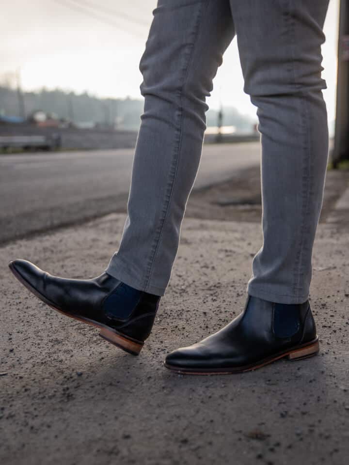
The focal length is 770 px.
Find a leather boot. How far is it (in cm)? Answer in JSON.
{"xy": [251, 340], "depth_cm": 141.0}
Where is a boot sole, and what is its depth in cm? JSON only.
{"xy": [288, 353], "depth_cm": 144.1}
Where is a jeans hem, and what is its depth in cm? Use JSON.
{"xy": [276, 296], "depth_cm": 140.1}
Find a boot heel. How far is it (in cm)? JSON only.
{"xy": [121, 341], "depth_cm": 145.0}
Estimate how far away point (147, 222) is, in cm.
143.9
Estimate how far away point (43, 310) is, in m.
1.75
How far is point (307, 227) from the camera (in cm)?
139.3
